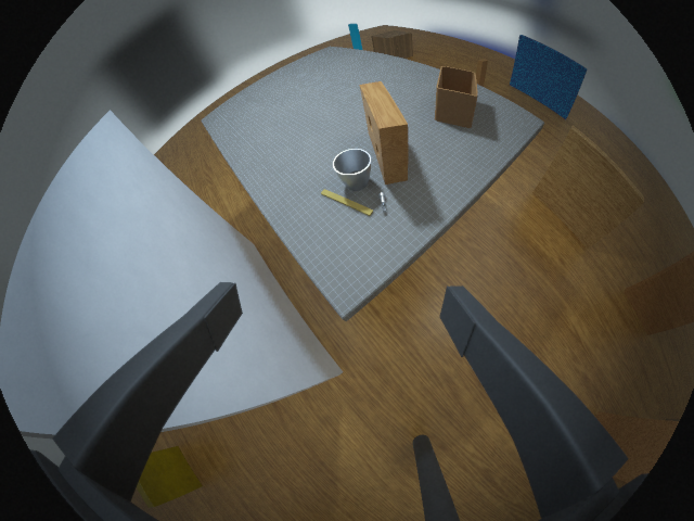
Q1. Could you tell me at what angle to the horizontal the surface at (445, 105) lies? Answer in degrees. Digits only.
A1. 90

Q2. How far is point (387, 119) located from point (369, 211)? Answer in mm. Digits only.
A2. 146

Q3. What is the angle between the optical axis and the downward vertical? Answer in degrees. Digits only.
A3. 25

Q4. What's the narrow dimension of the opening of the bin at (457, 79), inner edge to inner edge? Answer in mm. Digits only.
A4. 81

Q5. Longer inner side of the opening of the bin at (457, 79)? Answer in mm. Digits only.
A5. 143

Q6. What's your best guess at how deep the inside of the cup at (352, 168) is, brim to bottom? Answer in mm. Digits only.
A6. 45

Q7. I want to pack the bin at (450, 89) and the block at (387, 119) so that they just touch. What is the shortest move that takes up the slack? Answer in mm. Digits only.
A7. 118

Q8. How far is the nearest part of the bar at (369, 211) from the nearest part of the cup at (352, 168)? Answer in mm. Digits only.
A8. 19

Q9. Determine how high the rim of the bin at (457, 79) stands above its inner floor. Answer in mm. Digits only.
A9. 83

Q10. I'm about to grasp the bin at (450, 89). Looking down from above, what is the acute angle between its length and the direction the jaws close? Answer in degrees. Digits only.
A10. 70

